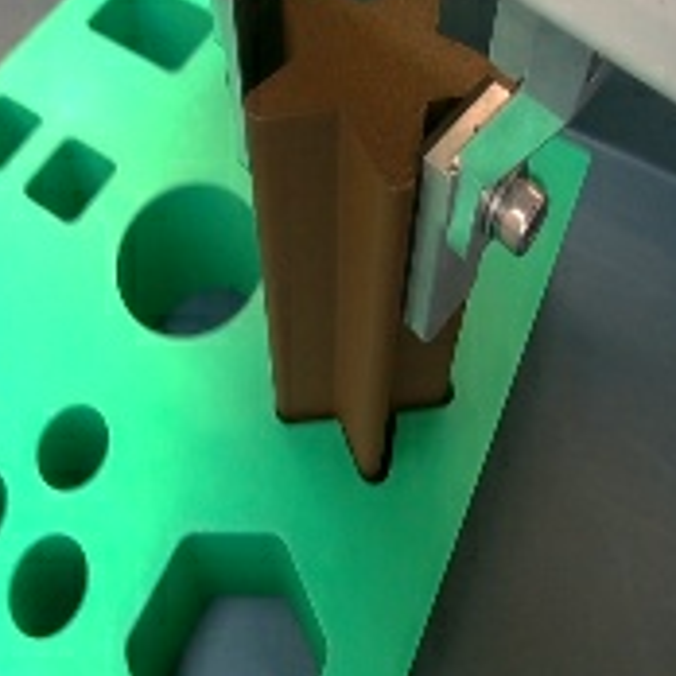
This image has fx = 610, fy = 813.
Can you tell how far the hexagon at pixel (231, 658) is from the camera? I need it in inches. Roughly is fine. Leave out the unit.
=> 8
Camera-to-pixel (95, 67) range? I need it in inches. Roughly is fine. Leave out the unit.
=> 10
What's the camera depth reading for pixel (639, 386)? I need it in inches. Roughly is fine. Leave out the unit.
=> 10
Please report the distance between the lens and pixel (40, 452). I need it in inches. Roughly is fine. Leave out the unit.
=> 7
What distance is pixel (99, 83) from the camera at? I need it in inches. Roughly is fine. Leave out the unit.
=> 10
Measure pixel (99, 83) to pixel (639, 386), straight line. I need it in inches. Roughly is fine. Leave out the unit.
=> 9
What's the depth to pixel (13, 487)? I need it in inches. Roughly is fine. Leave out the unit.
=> 7
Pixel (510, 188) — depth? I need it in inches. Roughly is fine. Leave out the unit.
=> 4
